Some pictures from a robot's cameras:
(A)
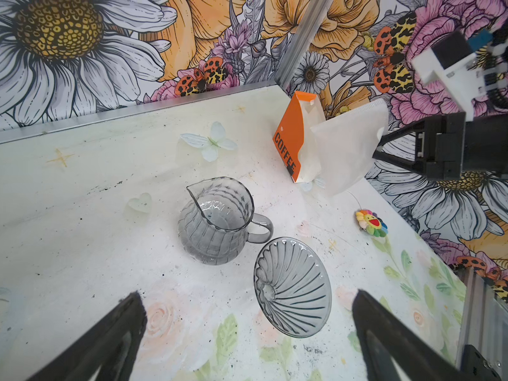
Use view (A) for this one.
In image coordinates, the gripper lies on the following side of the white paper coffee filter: left.
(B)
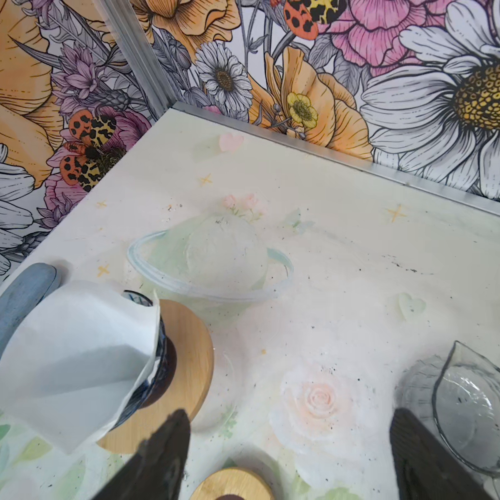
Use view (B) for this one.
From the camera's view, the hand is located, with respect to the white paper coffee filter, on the right.
